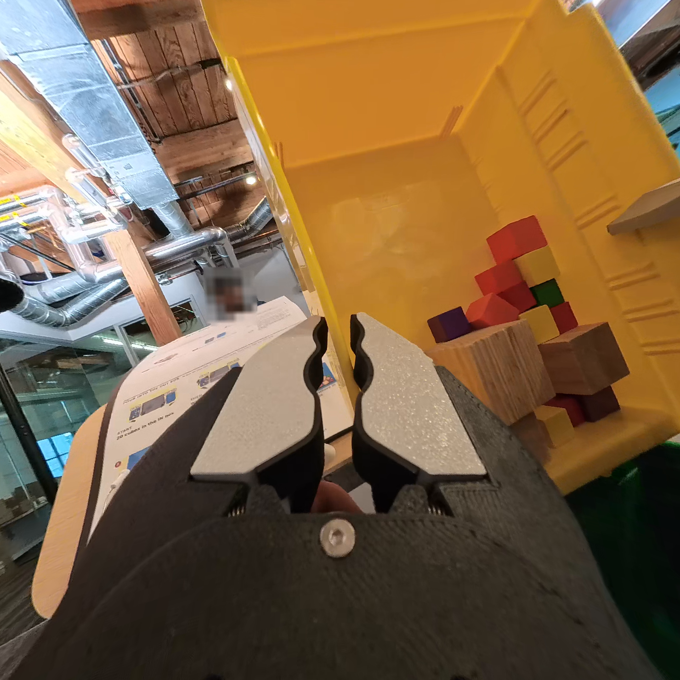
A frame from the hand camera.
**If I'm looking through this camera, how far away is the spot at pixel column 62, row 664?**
37 millimeters

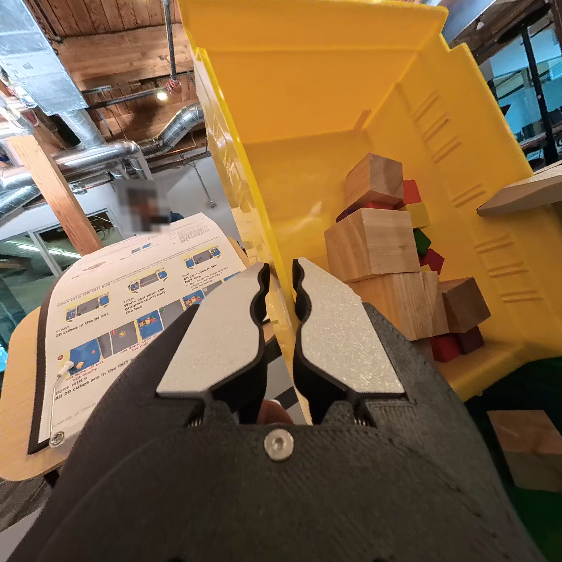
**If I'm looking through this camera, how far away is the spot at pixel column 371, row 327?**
83 millimeters

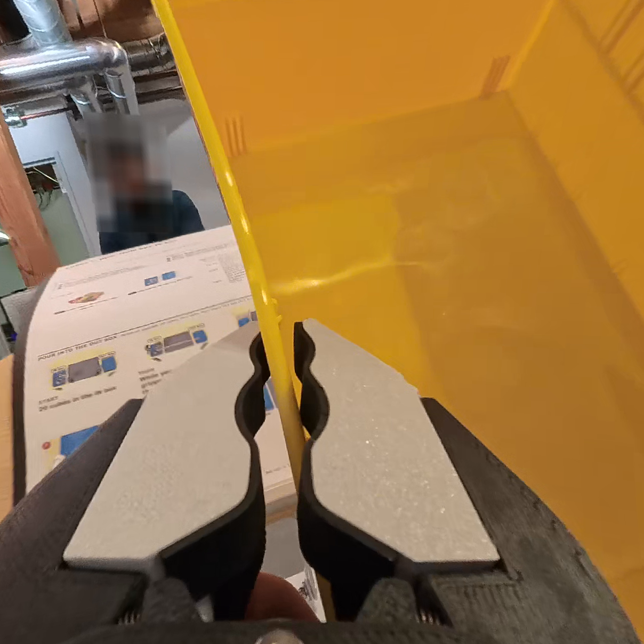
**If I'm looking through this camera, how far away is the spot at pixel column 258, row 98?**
226 millimeters

